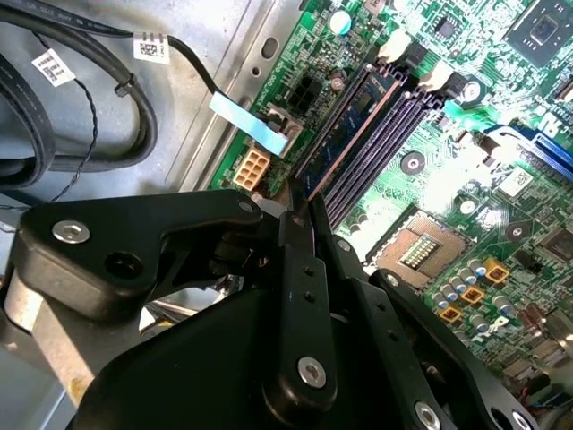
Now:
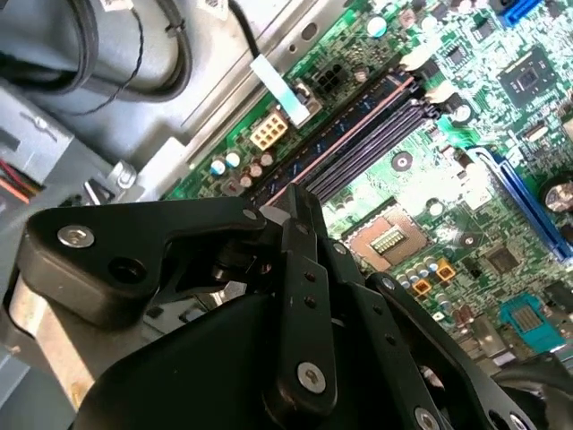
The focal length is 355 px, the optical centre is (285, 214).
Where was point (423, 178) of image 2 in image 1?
[442, 176]
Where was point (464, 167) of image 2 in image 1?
[489, 153]
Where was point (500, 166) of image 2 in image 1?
[533, 141]
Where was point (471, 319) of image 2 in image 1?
[543, 318]
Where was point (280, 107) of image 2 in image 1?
[255, 140]
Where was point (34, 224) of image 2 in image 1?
on the gripper
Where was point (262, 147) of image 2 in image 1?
[249, 187]
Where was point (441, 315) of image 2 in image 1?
[505, 320]
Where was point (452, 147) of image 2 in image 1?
[469, 132]
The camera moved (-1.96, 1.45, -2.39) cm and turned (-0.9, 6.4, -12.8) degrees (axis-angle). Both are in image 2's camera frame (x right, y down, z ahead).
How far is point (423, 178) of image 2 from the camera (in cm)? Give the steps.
Same point in image 1: (442, 176)
Lens distortion: small
Corrected for the turn = (442, 176) rotated by (0.9, -6.4, 12.8) degrees = (402, 202)
Shift in y = 202 - 178 = 24 px
Pixels from centre = 202 - 214 = -12 px
Depth = (focal length × move down - pixels from centre × move ahead) / shift = (355 × 1.45 - (-12) × (-2.39)) / 24 = (514.75 - 28.68) / 24 = 486.07 / 24 = 20.3 cm
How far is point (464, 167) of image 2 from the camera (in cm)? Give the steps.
Same point in image 1: (489, 153)
Lens distortion: small
Corrected for the turn = (489, 153) rotated by (0.9, -6.4, 12.8) degrees = (448, 191)
Shift in y = 191 - 167 = 24 px
Pixels from centre = 191 - 214 = -23 px
Depth = (focal length × move down - pixels from centre × move ahead) / shift = (355 × 1.45 - (-23) × (-2.39)) / 24 = (514.75 - 54.97) / 24 = 459.78 / 24 = 19.2 cm
